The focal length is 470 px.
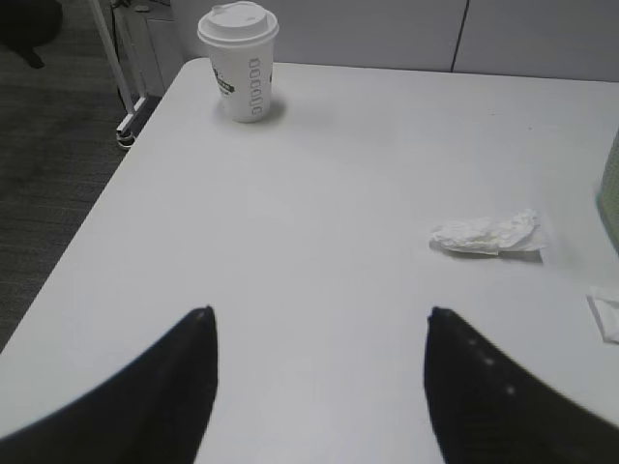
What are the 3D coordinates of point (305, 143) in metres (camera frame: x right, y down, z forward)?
(-0.009, -0.089, 0.571)

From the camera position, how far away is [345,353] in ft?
1.247

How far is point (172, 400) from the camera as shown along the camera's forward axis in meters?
0.089

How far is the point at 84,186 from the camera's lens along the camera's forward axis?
1.608 metres

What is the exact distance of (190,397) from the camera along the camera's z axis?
0.322 feet

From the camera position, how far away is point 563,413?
74 mm

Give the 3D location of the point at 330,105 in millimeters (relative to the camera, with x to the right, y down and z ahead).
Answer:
(24, -148, 630)

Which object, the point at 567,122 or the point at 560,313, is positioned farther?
the point at 567,122

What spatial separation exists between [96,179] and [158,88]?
0.490 meters

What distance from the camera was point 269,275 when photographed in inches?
17.07

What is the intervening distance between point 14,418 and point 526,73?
713 mm

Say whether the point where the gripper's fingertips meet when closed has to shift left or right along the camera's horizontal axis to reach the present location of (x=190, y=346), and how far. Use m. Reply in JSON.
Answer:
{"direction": "left", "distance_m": 0.027}

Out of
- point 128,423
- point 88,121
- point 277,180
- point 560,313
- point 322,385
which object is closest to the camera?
point 128,423

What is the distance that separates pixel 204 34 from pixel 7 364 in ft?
1.233

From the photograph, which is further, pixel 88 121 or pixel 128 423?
pixel 88 121

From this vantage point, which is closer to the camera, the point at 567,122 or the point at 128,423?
the point at 128,423

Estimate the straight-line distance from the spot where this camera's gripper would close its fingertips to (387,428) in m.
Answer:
0.255

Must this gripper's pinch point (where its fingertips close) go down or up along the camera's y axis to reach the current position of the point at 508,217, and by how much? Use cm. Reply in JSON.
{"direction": "up", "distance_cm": 3.3}

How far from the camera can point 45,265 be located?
137.1 centimetres

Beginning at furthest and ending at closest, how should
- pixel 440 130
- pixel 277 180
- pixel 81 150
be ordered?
pixel 81 150 > pixel 440 130 > pixel 277 180

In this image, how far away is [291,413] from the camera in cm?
34.7

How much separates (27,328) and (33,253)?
1165 mm

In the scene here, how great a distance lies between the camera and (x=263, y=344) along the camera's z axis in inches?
15.14

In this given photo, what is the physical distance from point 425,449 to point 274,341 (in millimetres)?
136

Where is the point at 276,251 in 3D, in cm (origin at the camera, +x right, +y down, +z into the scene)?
(-3.5, 3.3, 45.3)

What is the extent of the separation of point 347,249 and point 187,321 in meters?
0.354

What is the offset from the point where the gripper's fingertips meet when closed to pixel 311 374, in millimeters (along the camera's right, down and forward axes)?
(-3, 89, 247)
